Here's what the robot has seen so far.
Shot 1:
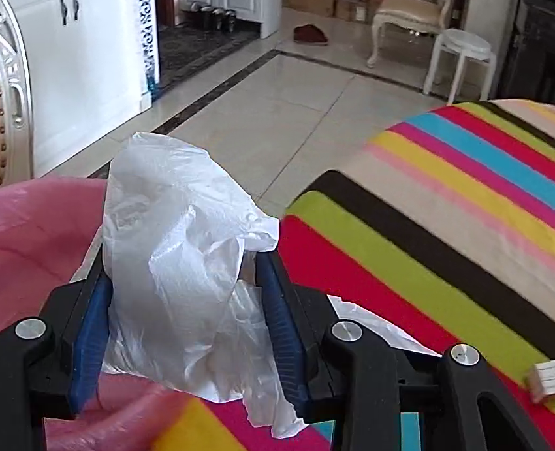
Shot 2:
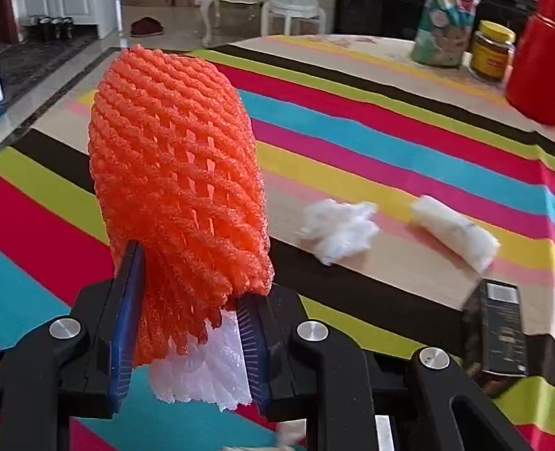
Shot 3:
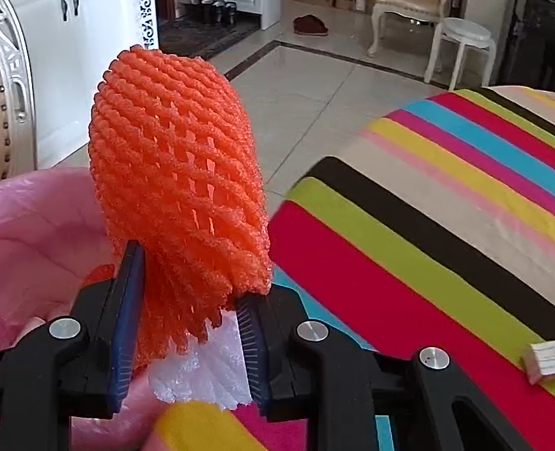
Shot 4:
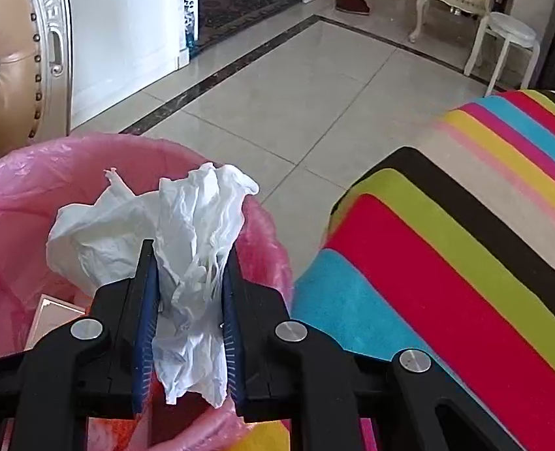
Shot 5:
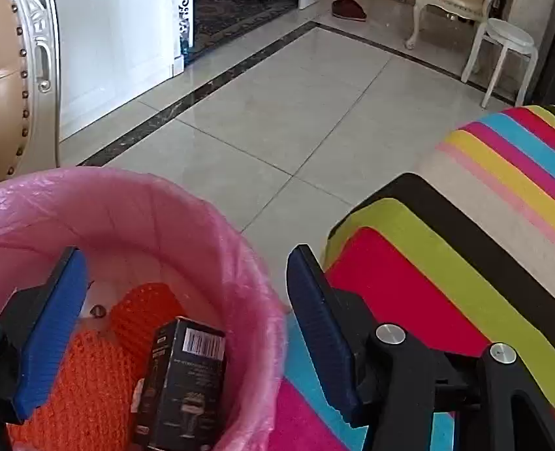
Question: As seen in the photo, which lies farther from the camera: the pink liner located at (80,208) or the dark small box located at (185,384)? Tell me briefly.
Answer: The pink liner, I'd say.

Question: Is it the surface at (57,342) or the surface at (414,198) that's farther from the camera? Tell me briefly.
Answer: The surface at (414,198), I'd say.

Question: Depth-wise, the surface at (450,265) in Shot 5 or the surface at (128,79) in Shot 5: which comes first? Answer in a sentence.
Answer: The surface at (450,265) in Shot 5 is nearer.

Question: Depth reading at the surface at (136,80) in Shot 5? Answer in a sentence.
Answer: It's about 1.65 m away.

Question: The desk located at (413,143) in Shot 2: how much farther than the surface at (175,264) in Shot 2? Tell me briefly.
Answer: 0.40 m behind.

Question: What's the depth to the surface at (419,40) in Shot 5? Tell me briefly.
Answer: Depth: 2.60 m.

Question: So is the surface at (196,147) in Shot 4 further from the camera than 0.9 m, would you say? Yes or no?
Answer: Yes.

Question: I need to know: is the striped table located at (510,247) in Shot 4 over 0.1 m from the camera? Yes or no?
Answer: Yes.

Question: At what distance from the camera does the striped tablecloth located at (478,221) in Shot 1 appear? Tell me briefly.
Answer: About 0.40 m.

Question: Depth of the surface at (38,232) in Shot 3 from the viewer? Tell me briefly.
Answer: Maybe 0.35 m.

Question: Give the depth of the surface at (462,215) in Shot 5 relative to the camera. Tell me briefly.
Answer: Around 0.34 m.

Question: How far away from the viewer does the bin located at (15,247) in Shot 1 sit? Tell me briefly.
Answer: 0.33 m or so.

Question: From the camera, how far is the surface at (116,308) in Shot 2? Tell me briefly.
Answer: Around 0.08 m.

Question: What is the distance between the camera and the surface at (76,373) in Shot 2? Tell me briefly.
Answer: Looks like 0.07 m.

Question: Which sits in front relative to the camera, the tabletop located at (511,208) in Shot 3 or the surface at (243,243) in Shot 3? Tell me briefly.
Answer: Closer: the surface at (243,243) in Shot 3

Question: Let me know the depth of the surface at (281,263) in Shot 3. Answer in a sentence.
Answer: Its depth is about 0.34 m.

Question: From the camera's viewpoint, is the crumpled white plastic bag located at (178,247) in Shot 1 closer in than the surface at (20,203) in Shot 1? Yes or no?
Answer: Yes.

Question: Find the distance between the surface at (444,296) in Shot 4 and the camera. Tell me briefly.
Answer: 0.28 m or so.

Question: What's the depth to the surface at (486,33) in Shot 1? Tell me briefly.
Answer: 2.14 m, roughly.

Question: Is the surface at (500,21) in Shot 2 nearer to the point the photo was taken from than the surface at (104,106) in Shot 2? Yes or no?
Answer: No.

